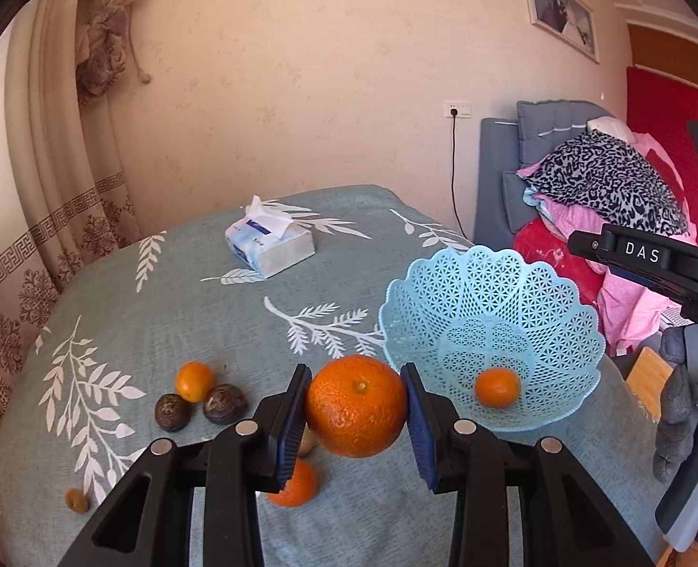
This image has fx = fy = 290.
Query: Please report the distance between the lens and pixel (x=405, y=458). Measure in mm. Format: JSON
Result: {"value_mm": 195}
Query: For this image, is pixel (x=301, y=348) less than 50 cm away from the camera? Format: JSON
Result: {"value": true}
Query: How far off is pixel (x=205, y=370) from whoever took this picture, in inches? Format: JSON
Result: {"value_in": 9.7}
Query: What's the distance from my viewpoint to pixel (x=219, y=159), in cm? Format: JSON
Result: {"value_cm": 100.2}
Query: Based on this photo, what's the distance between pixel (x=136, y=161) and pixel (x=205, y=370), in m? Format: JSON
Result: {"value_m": 1.084}
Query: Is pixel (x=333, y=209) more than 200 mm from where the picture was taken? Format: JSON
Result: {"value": true}
